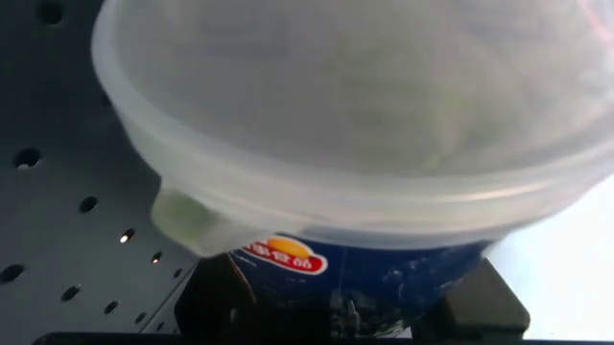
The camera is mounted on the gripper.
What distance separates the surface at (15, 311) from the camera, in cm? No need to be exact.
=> 9 centimeters or so.
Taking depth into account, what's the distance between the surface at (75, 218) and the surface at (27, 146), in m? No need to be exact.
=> Close to 0.03 meters.
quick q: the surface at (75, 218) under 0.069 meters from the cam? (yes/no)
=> No.
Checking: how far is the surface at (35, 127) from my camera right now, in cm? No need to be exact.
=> 8 centimeters, roughly.
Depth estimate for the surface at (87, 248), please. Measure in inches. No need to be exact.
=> Estimated at 4 inches.
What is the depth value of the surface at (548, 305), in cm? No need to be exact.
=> 23 centimeters.
